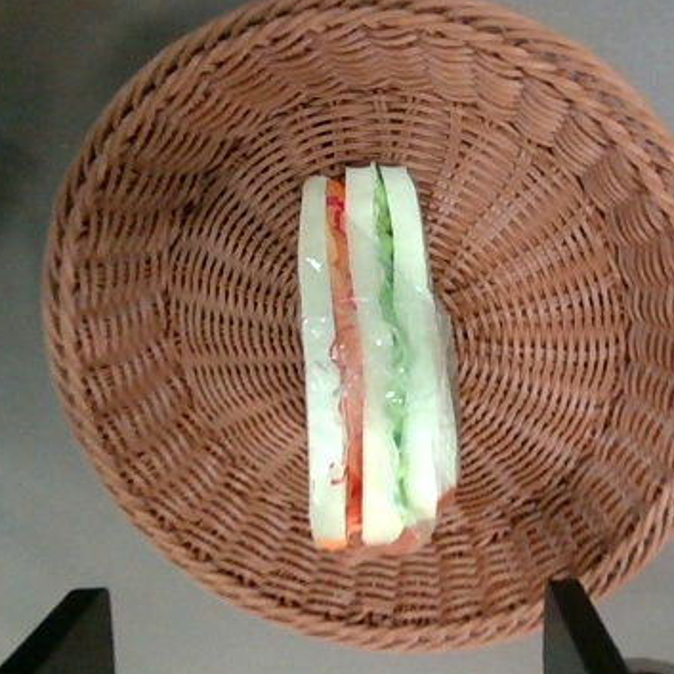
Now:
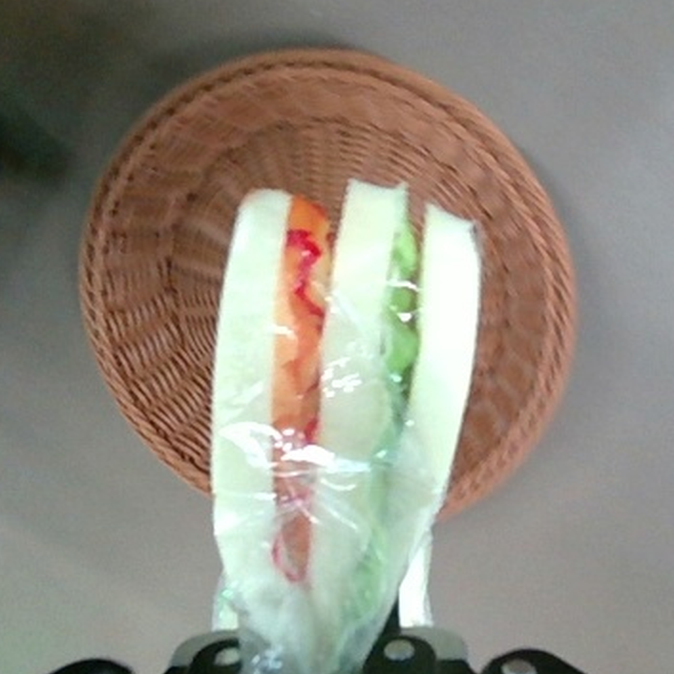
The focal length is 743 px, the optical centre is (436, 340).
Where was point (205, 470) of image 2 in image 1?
[224, 568]
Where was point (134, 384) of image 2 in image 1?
[127, 463]
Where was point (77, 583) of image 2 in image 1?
out of view
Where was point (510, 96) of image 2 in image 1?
[627, 42]
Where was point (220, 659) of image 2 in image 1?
on the gripper
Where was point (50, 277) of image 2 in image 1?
[16, 321]
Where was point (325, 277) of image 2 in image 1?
moved
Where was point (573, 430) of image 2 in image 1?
out of view
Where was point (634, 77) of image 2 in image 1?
out of view
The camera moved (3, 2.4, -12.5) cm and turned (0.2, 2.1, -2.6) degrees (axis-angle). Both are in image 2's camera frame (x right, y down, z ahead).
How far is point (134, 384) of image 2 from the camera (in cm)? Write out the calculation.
In image 1: (127, 463)
Lens distortion: small
Without the rotation = (127, 463) rotated by (-0.2, -2.1, 2.6) degrees = (89, 453)
Disparity in y = 453 - 384 = 69 px
Pixels from centre = 453 - 340 = 113 px
Depth = (focal length * move down - pixels from centre * move ahead) / disparity = (743 * 2.4 - 113 * (-12.5)) / 69 = (1783.2 - (-1412.5)) / 69 = 3195.7 / 69 = 46.3 cm
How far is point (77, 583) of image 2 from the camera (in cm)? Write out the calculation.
In image 1: out of view, so can't triangulate
Depth ≈ 58.2 cm
